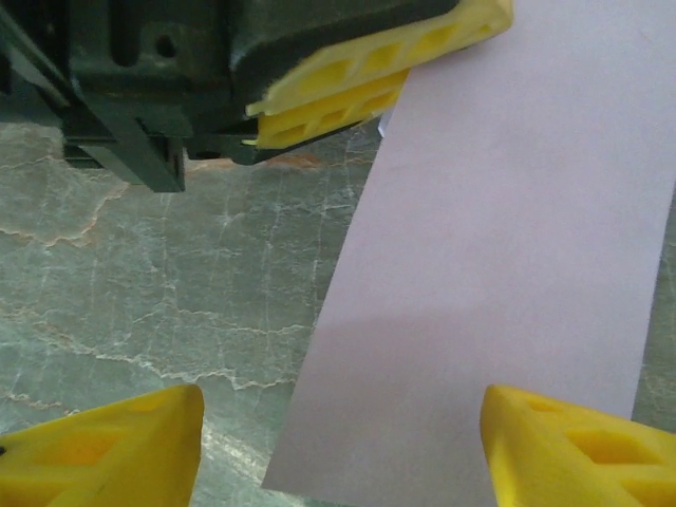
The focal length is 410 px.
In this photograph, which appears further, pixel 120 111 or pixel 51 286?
pixel 51 286

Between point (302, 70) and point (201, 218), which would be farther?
point (201, 218)

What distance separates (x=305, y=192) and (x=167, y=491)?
10.8 cm

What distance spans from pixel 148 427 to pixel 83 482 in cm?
1.5

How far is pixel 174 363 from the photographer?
151 millimetres

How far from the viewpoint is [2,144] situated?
0.195 metres

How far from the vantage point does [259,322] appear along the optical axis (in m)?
0.149

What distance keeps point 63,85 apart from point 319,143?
0.104 m

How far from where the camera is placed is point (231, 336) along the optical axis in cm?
15.0

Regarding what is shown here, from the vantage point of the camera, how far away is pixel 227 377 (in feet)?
0.480

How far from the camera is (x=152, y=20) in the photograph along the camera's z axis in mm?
56

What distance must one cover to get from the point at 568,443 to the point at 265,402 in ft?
0.330

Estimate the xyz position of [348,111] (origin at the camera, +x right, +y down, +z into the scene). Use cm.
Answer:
(0.1, -3.3, 9.9)

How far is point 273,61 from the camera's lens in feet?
0.197

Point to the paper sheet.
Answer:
(507, 211)

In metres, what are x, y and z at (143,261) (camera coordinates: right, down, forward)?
(-0.080, 0.005, 0.165)

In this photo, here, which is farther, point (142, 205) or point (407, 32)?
point (142, 205)

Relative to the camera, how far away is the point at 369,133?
0.160 metres
